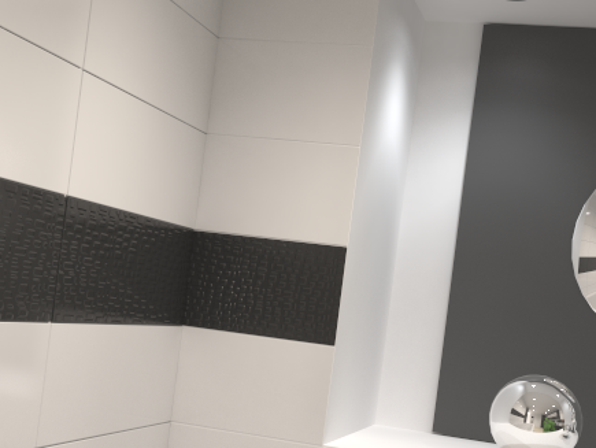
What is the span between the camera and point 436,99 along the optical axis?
4.24m

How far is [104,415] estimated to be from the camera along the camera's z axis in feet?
9.77

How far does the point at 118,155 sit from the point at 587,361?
73.5 inches

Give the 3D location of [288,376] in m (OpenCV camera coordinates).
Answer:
(-0.03, 0.43, 3.41)

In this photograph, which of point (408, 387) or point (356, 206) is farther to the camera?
point (408, 387)

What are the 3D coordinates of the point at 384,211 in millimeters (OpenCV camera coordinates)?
(271, -37, 3900)

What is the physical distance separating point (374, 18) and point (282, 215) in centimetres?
60

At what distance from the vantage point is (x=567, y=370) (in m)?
4.03

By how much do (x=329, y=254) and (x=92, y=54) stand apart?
3.30 ft

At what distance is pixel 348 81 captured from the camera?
3.44 metres

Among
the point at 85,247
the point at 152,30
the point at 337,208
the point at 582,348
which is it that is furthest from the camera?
the point at 582,348

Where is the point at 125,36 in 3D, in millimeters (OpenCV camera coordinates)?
(-408, -443, 2874)

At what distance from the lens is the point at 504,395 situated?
3.53 m

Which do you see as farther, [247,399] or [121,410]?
[247,399]

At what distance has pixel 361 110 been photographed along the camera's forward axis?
3.43m

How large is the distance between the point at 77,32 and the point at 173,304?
3.34 ft

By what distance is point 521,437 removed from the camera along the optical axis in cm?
346

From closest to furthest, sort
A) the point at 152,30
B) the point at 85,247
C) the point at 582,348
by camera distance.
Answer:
the point at 85,247
the point at 152,30
the point at 582,348

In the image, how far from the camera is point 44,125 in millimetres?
2501

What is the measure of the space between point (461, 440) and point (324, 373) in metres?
0.84

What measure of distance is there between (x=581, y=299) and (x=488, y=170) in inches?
20.6

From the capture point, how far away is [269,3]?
352 cm

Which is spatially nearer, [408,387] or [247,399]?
[247,399]
